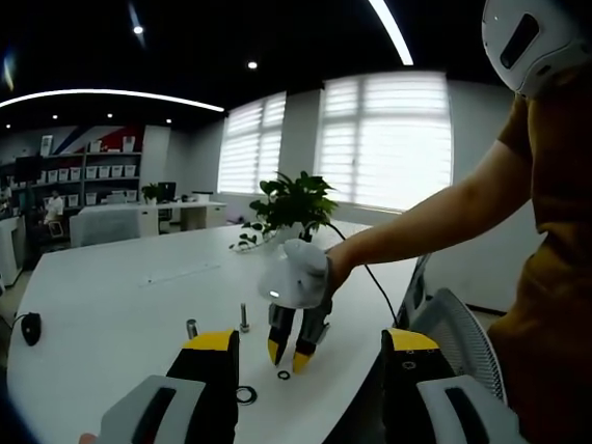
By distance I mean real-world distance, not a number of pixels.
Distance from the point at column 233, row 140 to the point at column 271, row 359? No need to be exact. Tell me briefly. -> ~389 cm
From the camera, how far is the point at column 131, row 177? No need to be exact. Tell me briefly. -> About 267 cm.
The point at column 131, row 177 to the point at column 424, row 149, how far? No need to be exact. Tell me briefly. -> My estimate is 391 cm.
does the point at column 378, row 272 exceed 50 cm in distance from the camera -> yes
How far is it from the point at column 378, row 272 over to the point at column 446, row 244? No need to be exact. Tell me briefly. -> Somewhere around 59 cm.
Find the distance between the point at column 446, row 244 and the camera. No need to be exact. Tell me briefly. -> Somewhere near 26 cm.
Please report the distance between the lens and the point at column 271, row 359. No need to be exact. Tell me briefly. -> Around 29 cm.
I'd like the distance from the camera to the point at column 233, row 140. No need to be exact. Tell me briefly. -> That's 363 cm.
